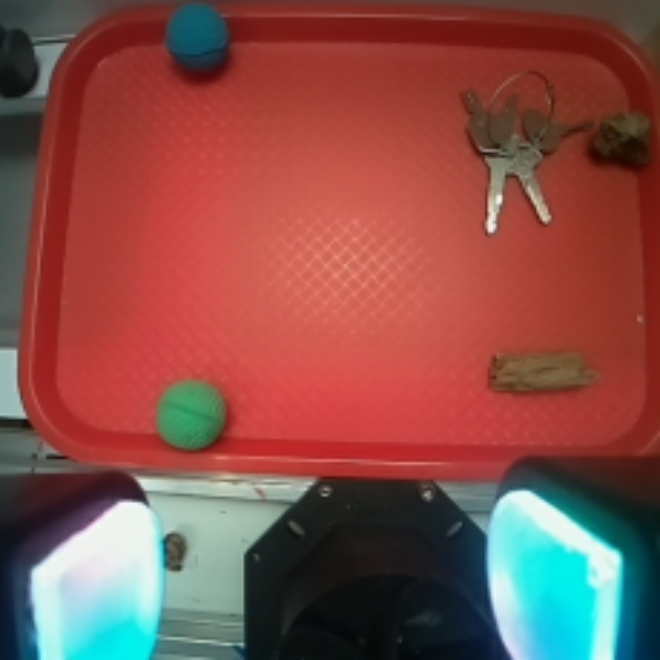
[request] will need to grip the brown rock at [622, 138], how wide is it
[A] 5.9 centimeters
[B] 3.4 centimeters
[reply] B
